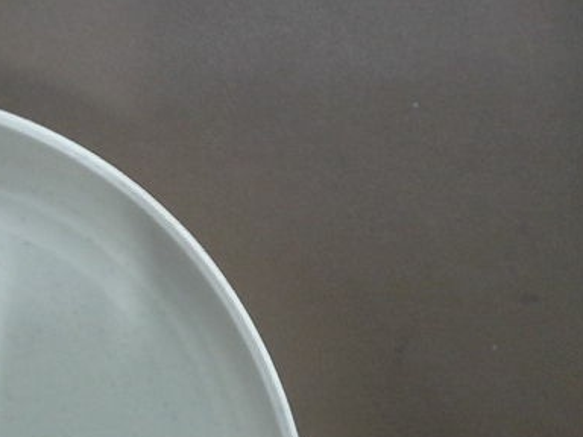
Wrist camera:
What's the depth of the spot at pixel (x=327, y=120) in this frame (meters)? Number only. 0.177
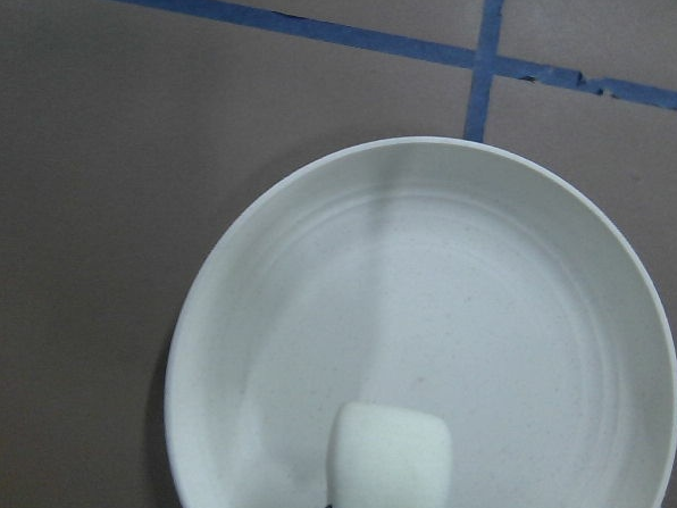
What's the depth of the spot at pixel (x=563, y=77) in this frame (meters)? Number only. 0.254
